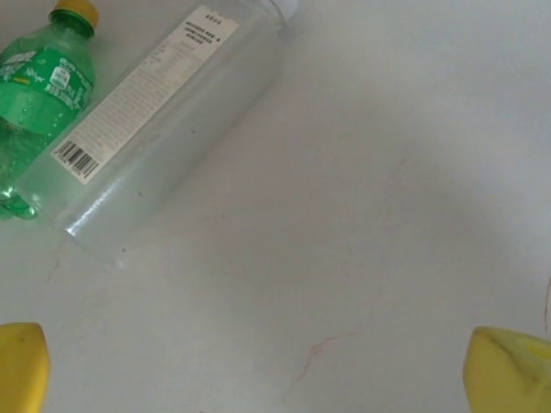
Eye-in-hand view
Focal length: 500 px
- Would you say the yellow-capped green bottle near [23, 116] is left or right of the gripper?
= left
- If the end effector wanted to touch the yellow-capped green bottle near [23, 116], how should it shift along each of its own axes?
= 139mm left, 31mm down, 211mm forward
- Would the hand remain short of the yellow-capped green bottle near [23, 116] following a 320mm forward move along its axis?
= no
